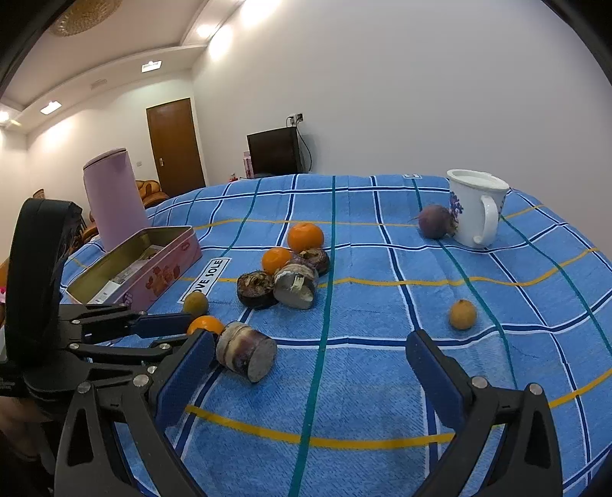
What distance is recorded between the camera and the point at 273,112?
1.853 meters

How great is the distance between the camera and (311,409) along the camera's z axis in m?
0.128

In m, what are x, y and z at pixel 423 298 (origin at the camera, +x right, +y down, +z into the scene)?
(0.108, 0.033, 0.202)

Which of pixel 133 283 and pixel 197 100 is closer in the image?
pixel 133 283

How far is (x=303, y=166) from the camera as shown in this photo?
1861mm

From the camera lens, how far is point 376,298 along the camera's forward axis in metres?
0.211

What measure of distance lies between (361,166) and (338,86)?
60.4cm

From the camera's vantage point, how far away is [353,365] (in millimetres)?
153

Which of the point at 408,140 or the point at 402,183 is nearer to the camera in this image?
the point at 402,183

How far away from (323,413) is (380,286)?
0.447ft

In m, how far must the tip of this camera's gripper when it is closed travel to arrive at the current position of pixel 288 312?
0.087

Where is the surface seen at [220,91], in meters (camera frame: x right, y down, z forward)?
(-1.199, -2.333, 2.401)

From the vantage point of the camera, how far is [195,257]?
0.316m

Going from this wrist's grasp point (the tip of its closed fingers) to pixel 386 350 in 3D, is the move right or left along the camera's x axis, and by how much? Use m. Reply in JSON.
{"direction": "right", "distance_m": 0.058}

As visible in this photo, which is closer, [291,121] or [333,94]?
[333,94]

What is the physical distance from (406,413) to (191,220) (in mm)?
484

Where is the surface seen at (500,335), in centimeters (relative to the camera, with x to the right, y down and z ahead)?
(15.5, 5.8, 13.6)

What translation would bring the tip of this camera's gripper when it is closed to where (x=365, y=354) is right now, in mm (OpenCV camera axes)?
(41, 31, 31)

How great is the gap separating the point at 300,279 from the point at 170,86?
4.861m

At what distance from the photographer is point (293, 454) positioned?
0.104 meters

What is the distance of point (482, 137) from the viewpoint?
77.6 centimetres

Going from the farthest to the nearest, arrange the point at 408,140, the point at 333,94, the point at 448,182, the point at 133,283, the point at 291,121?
1. the point at 291,121
2. the point at 333,94
3. the point at 408,140
4. the point at 448,182
5. the point at 133,283

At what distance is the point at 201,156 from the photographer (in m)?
3.800

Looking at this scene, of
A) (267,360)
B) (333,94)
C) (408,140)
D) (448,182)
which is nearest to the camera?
(267,360)

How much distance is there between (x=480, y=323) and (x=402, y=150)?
1.301 m

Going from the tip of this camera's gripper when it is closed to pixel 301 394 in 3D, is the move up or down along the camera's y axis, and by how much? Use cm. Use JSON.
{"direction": "down", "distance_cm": 4.9}

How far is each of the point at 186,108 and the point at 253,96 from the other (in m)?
2.389
